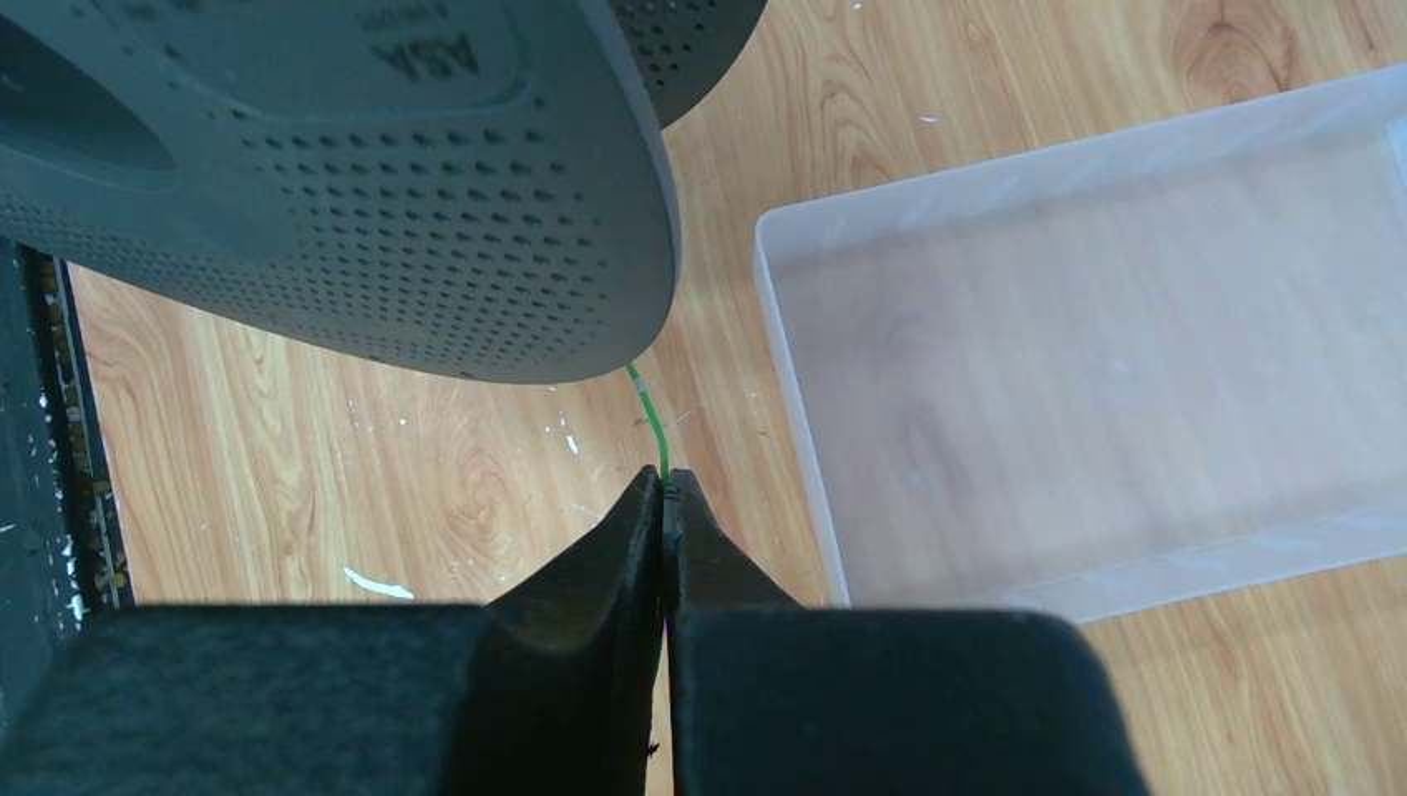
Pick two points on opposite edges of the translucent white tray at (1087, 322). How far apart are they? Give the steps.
Real size ≈ 17.3 cm
Edge pixels: (1075, 143), (1173, 598)
Size in pixels = √((1173 − 1075)² + (598 − 143)²) = 465 px
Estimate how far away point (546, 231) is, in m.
0.092
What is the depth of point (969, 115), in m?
0.326
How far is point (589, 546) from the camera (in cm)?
10.2
